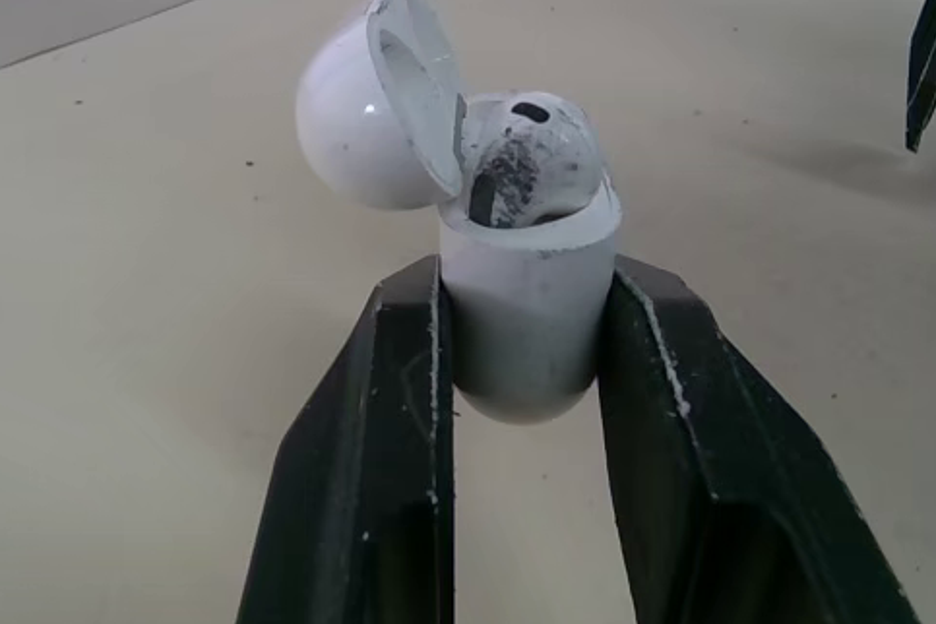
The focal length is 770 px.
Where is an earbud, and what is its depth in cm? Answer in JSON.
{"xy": [539, 173], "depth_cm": 7.9}
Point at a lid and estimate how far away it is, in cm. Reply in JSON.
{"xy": [378, 97], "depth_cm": 7.1}
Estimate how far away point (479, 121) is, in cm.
8.7
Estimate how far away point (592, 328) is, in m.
0.08
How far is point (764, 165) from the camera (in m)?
0.26
